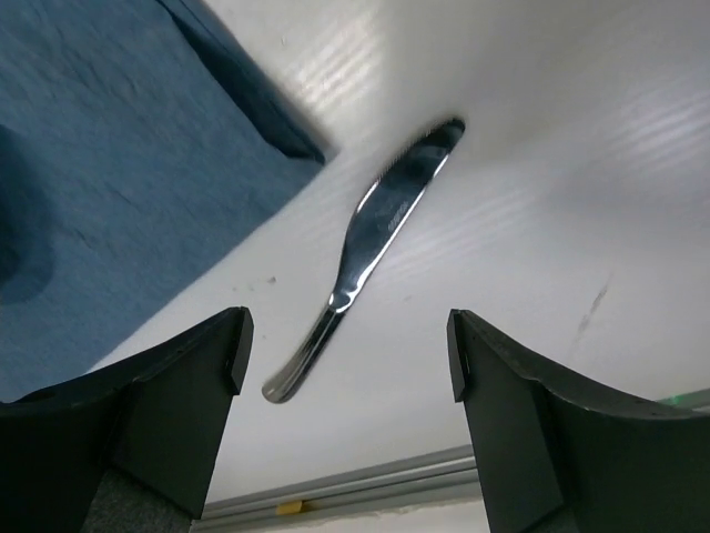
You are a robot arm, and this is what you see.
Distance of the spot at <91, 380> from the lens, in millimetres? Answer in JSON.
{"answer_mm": 86}
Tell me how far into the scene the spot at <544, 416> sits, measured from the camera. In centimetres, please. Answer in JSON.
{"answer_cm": 7.5}
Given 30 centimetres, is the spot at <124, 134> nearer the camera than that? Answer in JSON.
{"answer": true}
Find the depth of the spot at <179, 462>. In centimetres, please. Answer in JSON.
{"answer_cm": 9.9}
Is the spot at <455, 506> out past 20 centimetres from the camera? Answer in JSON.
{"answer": true}
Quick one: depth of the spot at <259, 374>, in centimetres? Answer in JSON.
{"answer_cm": 29.4}
